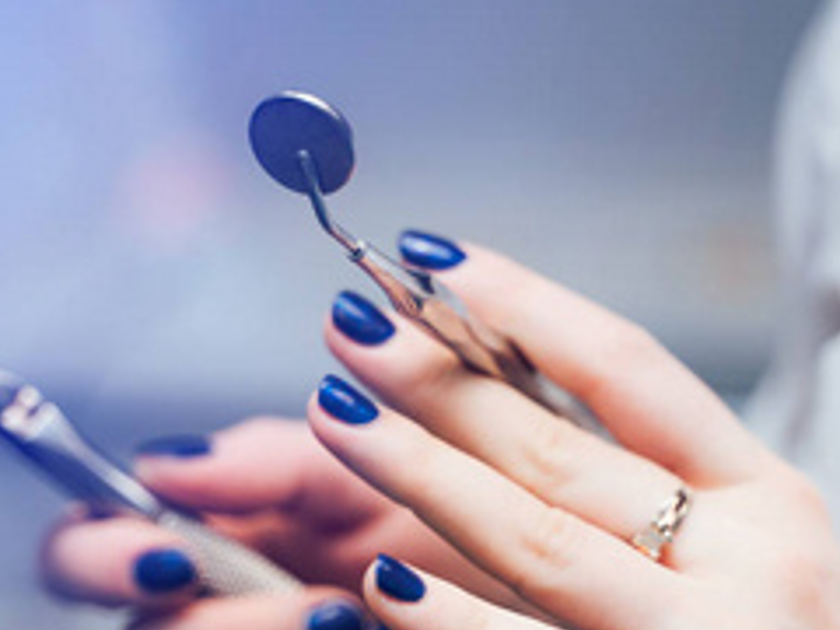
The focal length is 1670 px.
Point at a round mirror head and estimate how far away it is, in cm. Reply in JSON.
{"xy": [302, 138], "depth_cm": 29.0}
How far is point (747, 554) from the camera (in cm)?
34.8
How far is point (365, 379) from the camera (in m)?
0.331
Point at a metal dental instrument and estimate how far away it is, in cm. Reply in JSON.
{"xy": [218, 561], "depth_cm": 33.4}
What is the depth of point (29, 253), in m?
0.343
